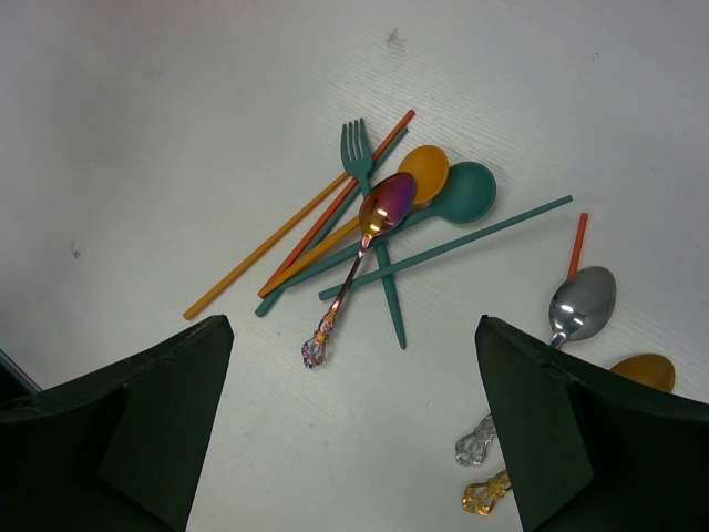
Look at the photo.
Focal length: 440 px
Input: Distance, the spot at pixel (164, 330) to the teal fork located at (357, 144)? Measure in cm.
Output: 23.4 centimetres
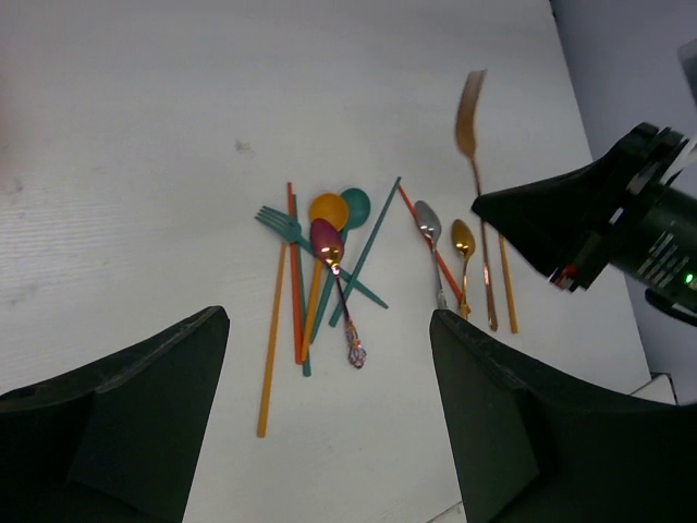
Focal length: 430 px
Input: Distance, the teal fork located at (281, 223) to the gold spoon located at (463, 238)? Measure in cm.
Output: 24.2 centimetres
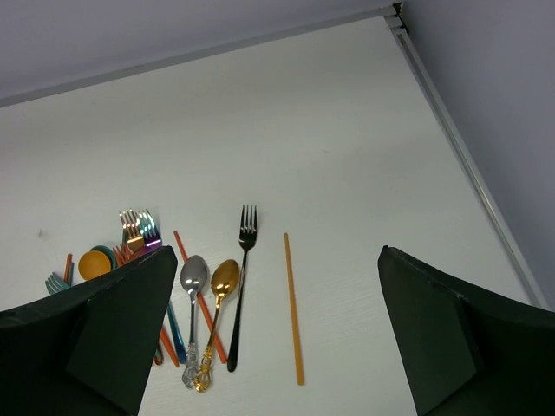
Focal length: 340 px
Input: Distance, the lone orange chopstick located at (294, 307) to the black fork located at (241, 287)? Measure in cm.
Output: 7.3 centimetres
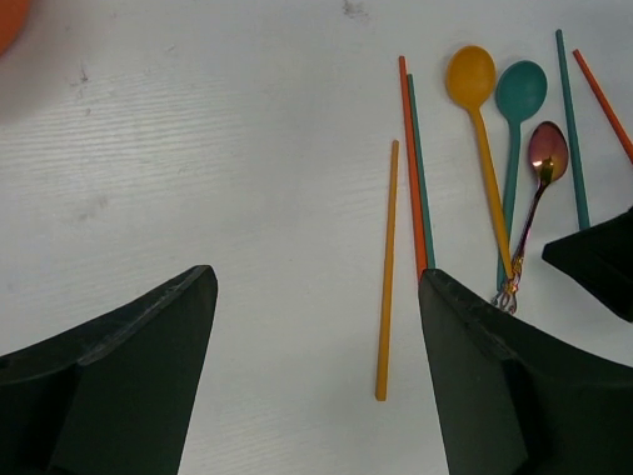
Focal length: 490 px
Input: Distance, the yellow spoon located at (470, 78) to the orange chopstick located at (410, 164)? Measure in cm.
Output: 7.9 centimetres
